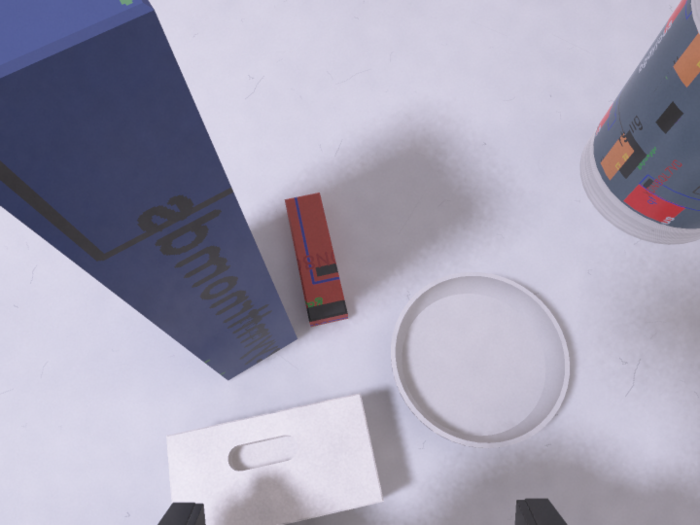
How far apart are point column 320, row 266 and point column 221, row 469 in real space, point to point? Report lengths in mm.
81
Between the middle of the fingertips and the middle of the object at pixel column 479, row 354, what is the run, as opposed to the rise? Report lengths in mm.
66
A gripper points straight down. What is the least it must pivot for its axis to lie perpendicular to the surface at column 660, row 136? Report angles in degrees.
90
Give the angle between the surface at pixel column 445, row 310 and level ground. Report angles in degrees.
0
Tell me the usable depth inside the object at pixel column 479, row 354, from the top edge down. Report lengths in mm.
11
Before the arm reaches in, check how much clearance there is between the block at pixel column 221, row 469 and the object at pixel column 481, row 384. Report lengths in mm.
13
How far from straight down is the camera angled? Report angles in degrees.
22
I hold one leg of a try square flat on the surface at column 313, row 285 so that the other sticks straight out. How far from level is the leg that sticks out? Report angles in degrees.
90
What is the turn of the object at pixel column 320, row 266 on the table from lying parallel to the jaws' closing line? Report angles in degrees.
78
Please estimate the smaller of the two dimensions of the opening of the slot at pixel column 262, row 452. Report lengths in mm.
8
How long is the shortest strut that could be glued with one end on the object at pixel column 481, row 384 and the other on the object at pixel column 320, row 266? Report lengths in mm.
19
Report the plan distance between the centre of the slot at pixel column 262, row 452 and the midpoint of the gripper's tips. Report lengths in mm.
35
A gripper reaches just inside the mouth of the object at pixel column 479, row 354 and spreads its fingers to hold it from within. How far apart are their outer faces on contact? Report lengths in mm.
59
